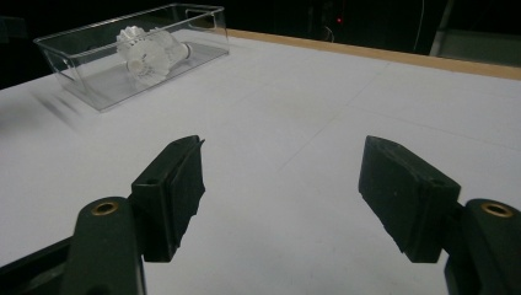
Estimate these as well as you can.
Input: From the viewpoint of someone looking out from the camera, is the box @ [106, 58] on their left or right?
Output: left
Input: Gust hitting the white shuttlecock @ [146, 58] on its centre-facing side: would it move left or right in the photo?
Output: left
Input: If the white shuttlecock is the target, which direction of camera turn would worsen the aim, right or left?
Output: right
